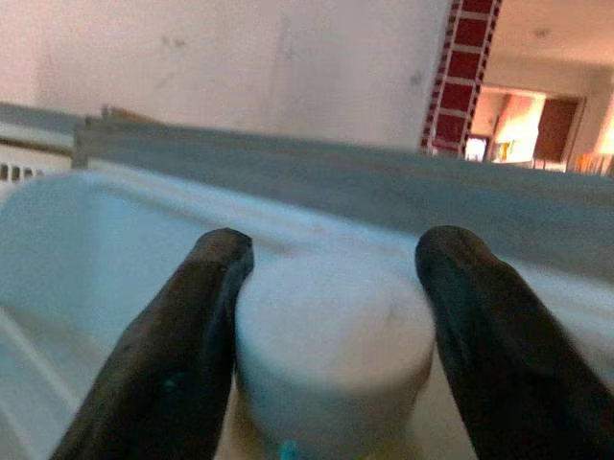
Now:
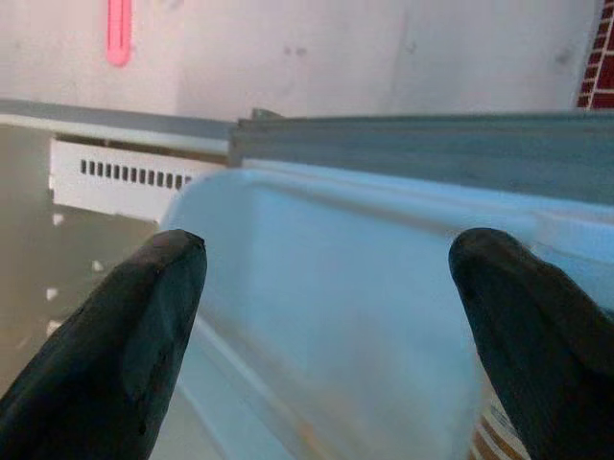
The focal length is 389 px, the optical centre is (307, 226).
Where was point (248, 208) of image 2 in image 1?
[89, 212]
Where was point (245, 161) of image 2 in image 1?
[90, 161]
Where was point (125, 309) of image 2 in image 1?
on the gripper
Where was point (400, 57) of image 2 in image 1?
[279, 62]
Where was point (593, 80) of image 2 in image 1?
[437, 101]
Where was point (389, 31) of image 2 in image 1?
[268, 34]
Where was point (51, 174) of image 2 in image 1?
out of view
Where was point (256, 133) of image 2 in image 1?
[101, 134]
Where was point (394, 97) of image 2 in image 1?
[273, 99]
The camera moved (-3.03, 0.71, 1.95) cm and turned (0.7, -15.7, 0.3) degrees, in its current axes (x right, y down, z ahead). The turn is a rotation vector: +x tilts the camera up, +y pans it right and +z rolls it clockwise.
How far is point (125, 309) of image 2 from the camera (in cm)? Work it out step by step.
Same point in image 1: it moves with the camera, so can't triangulate
Estimated depth ≈ 6.3 cm
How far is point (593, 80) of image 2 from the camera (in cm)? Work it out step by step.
Same point in image 1: (437, 101)
Lens distortion: small
With the camera's turn undone = (437, 101) rotated by (-0.7, 15.7, -0.3) degrees = (569, 87)
Shift in x = 569 - 593 = -24 px
Pixels from centre = 569 - 307 = 262 px
Depth = (focal length * move right - pixels from centre * move ahead) / shift = (389 * (-3.03) - 262 * 1.95) / (-24) = (-1178.67 - 510.9) / (-24) = -1689.57 / (-24) = 70.4 cm
